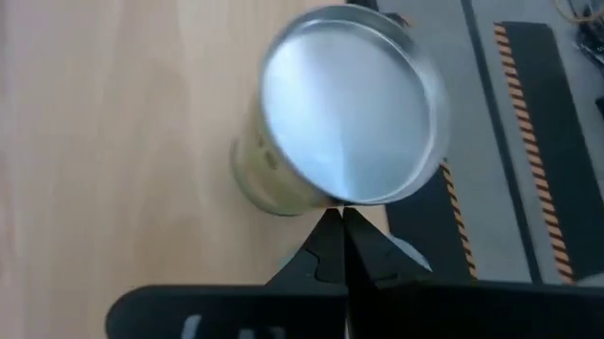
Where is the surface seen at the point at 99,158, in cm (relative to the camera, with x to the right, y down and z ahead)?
(-10.6, -0.5, 16.2)

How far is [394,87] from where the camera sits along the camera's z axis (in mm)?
109

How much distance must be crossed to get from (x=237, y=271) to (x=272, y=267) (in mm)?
20

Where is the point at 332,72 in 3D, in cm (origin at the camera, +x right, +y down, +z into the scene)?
(1.0, -3.3, 10.4)

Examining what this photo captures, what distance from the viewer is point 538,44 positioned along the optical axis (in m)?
1.94

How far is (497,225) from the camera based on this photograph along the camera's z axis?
156.0cm

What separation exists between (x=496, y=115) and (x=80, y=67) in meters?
1.97

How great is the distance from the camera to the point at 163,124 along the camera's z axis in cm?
17.5

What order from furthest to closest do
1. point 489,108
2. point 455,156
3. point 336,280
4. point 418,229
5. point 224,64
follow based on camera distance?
point 489,108
point 455,156
point 418,229
point 224,64
point 336,280

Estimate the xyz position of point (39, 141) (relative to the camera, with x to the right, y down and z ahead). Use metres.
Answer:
(-0.132, -0.014, 0.156)

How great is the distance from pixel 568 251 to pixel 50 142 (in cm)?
225.7

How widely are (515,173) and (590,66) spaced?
112.0 centimetres

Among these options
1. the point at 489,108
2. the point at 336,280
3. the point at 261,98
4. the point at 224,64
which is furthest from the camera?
the point at 489,108

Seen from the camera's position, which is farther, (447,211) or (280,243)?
(447,211)

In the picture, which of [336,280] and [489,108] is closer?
[336,280]

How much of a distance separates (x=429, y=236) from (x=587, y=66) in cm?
178.6

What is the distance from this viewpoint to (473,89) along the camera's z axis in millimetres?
1688

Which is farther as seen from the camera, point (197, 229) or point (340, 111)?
point (197, 229)

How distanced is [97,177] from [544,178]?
7.086 feet

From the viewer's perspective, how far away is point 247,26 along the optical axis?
0.20 metres

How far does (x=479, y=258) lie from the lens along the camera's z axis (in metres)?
1.49

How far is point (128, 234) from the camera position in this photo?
0.16 meters

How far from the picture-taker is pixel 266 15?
20.8 centimetres
